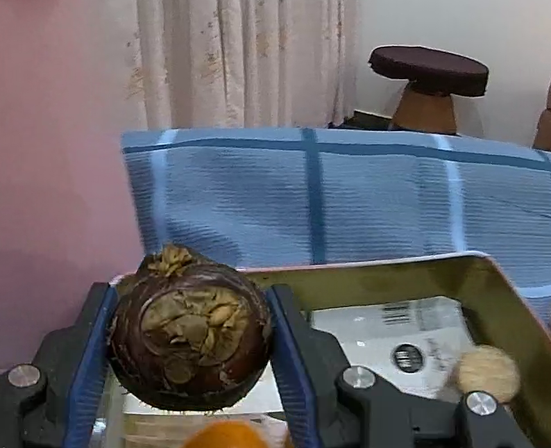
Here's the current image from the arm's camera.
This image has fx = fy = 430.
| point 273,15 depth (cm) | 156.3 |
| estimated 3D distance, the tray @ 522,332 to point 438,91 (cm) | 195.2 |
| the tray @ 522,332 distance to camera (cm) | 18.4 |
| more distant: point 538,171 or point 114,9 | point 114,9 |
| greater camera distance (point 48,180, point 527,59) | point 527,59 |
| measured depth of point 438,91 (cm) | 188.8 |
